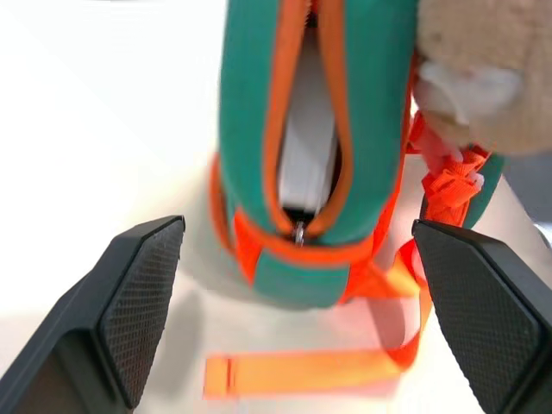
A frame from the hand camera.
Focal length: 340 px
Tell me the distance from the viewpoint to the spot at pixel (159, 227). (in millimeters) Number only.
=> 86
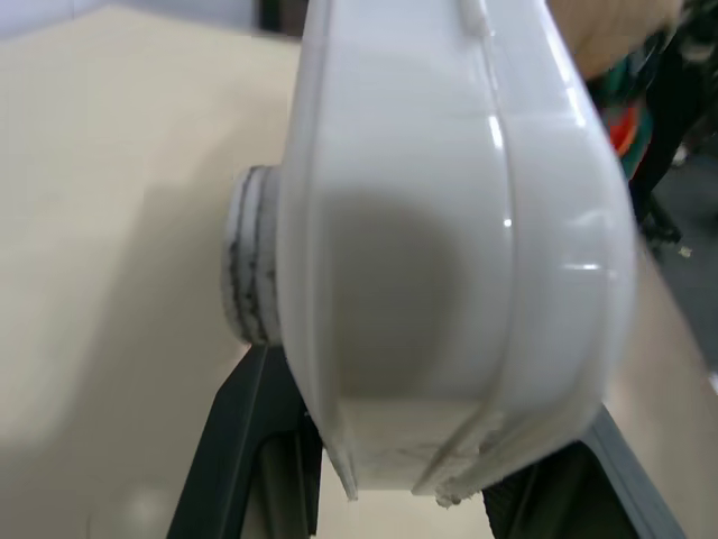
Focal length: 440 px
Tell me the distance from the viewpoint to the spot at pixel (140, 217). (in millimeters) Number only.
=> 302
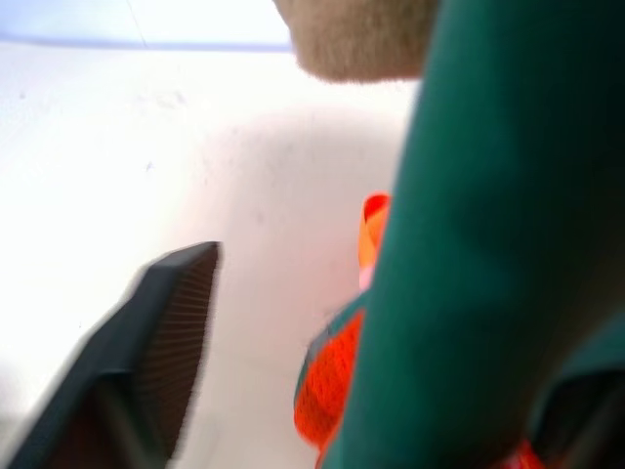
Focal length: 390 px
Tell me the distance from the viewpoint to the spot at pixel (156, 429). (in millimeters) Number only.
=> 65
